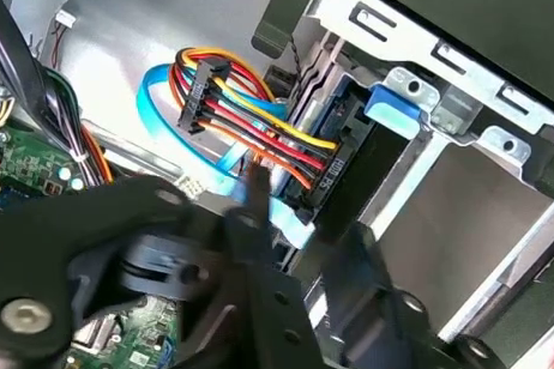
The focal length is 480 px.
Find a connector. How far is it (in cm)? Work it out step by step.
Position in the image: (209, 67)
Edge pixels: (191, 133), (217, 58)
Size in pixels = sqrt((217 - 191)^2 + (133 - 58)^2) = 79 px
True size ≈ 2.5 cm
Depth = focal length * true size / size in pixels = 480 * 2.5 / 79 = 15.2 cm
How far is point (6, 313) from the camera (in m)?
0.07
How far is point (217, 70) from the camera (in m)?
0.15
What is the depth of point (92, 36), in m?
0.28
